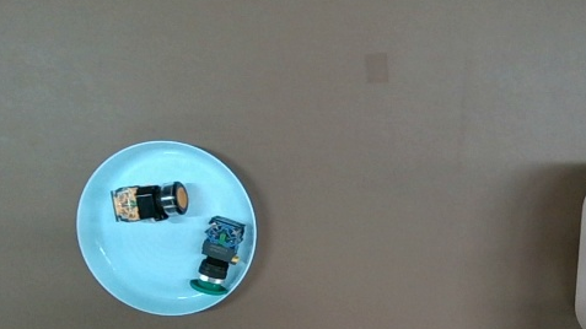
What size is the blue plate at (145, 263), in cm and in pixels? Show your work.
True span: about 18.6 cm
Opposite edges: (78, 228), (256, 228)
Span in pixels = 256 - 78 = 178 px
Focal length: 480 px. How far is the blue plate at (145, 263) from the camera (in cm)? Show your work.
Depth = focal length * true span / span in pixels = 480 * 18.6 / 178 = 50.2 cm
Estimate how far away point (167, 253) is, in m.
0.51
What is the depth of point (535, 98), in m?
0.50
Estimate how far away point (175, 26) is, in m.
0.48
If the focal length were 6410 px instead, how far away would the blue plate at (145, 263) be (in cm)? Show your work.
Depth = focal length * true span / span in pixels = 6410 * 18.6 / 178 = 669.8 cm
